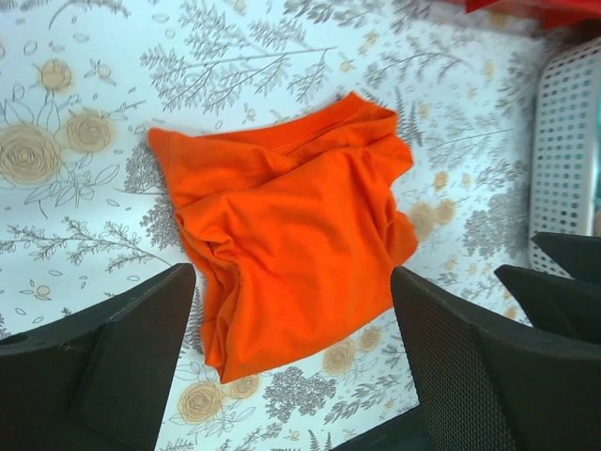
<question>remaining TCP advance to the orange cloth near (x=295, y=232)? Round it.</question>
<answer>About 10 cm.</answer>
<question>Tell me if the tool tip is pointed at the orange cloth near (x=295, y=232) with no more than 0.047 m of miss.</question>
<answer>No.</answer>
